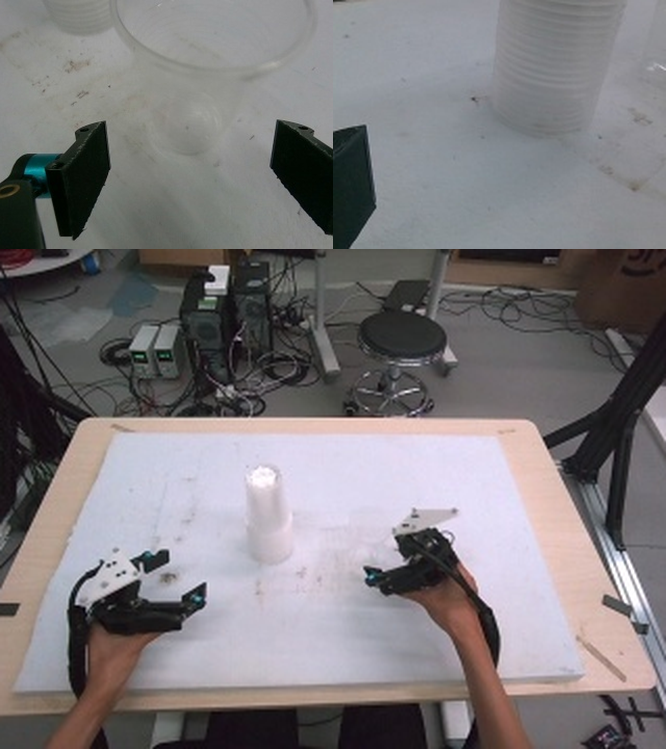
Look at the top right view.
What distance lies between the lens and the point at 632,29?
1.336ft

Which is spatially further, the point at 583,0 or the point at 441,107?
the point at 441,107

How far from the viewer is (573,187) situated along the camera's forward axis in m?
0.18

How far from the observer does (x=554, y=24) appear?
0.18 metres

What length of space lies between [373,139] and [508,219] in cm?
9.4

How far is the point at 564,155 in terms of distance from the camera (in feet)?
0.67

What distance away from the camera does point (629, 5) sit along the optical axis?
49.4cm

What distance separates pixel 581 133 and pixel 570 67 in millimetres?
51

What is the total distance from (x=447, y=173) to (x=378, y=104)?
8.2 cm

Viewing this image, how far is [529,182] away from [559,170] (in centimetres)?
2.2

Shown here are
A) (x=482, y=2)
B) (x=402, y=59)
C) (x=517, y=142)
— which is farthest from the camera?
(x=482, y=2)

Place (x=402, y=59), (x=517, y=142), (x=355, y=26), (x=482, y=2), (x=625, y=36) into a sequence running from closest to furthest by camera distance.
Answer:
(x=517, y=142) → (x=402, y=59) → (x=355, y=26) → (x=625, y=36) → (x=482, y=2)

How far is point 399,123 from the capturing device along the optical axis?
215 millimetres

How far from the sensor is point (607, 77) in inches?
11.64

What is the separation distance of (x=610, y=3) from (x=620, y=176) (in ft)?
0.30

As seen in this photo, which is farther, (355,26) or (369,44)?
(355,26)

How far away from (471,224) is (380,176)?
56mm

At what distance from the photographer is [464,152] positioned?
19.8 cm

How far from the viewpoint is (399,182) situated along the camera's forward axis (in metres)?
0.17

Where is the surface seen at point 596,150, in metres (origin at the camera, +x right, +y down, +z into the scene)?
(0.058, 0.016, 0.211)

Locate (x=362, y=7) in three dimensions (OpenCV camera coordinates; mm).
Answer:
(-152, -130, 387)

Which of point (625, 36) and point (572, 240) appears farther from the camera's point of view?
point (625, 36)

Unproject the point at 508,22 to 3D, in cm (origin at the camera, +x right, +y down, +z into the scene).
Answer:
(0.5, -5.7, 19.7)
